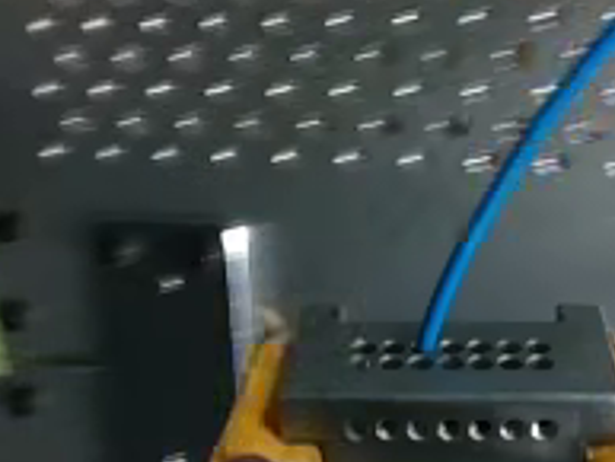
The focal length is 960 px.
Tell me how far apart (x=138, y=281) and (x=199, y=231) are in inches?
1.09

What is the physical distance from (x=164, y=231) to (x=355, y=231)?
0.204ft

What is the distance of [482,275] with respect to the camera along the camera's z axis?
0.274 m

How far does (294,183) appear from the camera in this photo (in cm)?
29.1

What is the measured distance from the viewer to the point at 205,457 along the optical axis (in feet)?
1.028

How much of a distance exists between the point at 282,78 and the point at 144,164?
0.053 m

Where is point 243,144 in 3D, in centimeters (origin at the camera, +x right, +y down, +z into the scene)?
(-1.9, -2.6, 29.4)

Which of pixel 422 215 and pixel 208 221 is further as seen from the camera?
pixel 208 221

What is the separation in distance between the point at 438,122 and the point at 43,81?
129 millimetres

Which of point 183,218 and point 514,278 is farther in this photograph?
point 183,218

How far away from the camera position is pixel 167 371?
31.5cm

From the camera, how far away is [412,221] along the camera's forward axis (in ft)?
0.917

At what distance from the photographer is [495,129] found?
0.266 meters

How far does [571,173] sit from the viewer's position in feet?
0.855

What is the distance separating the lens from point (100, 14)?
0.306 metres

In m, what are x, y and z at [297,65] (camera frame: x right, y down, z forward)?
(-0.003, -0.049, 0.285)
